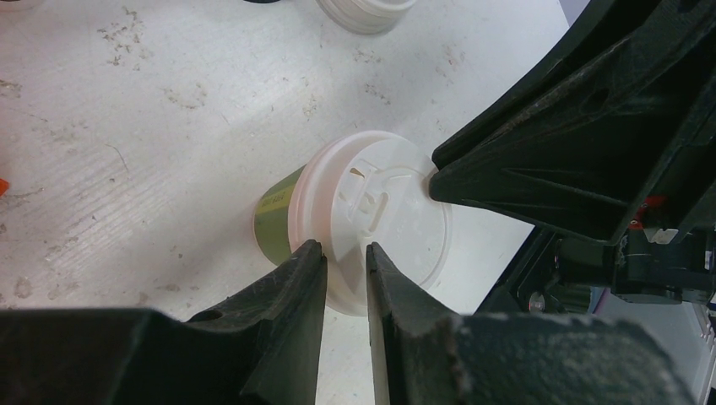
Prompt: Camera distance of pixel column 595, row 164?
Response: Approx. 5.5 inches

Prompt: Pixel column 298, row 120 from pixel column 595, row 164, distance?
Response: Approx. 7.9 inches

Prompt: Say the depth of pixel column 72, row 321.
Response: Approx. 1.3 inches

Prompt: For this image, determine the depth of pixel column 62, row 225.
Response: Approx. 7.9 inches

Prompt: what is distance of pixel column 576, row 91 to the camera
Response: Approx. 4.9 inches

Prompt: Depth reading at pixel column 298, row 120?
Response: Approx. 11.0 inches

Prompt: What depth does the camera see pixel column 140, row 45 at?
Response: Approx. 8.9 inches

